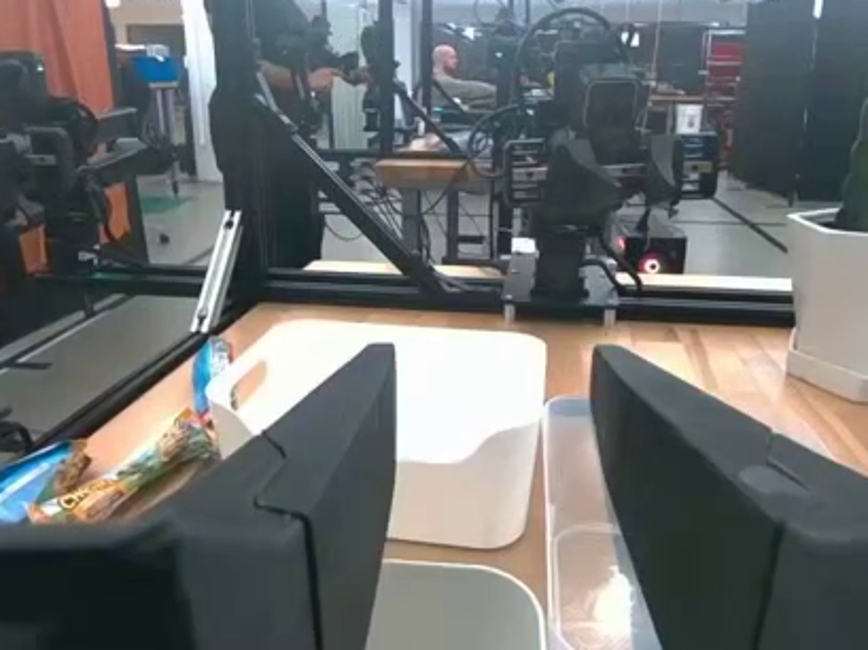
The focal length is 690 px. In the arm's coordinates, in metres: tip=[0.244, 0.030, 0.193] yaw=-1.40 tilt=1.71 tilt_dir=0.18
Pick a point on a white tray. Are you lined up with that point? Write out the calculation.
White tray: pixel (444, 419)
Spot straight below the gripper: below the image
Error right in the image ≈ -0.010 m
Error up in the image ≈ 0.367 m
Image right, in the arm's axes = (cos(yaw), sin(yaw)) = (cos(-1.40), sin(-1.40)) = (0.170, -0.985)
Image up, in the arm's axes = (-sin(yaw), cos(yaw)) = (0.985, 0.170)
Move = error right * image right + error up * image up = -0.010 * (0.170, -0.985) + 0.367 * (0.985, 0.170) = (0.360, 0.072) m
Goal = tip + move = (0.244, 0.030) + (0.360, 0.072) = (0.604, 0.102) m
Length of the move = sqrt(0.360^2 + 0.072^2) = 0.367 m
Lined up (within 0.02 m)? 0.367 >= 0.02, so no
